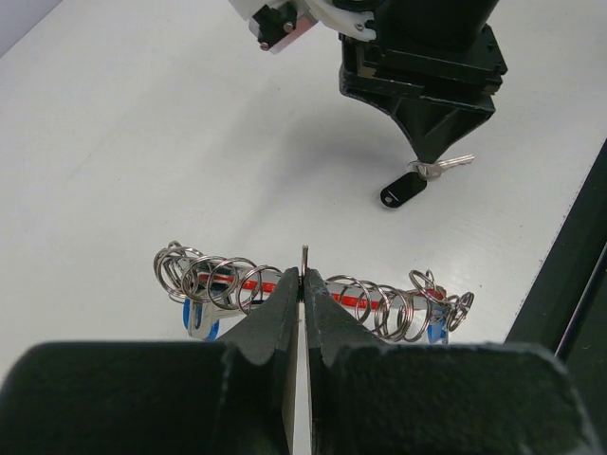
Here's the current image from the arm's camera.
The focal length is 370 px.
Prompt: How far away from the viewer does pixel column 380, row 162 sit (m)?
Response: 0.339 m

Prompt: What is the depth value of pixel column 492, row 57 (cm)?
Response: 20.9 cm

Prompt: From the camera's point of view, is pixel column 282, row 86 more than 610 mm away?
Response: no

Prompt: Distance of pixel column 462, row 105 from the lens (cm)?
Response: 22.3 cm

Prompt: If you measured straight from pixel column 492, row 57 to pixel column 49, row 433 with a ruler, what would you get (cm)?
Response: 24.8 cm

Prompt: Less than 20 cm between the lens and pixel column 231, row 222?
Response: no

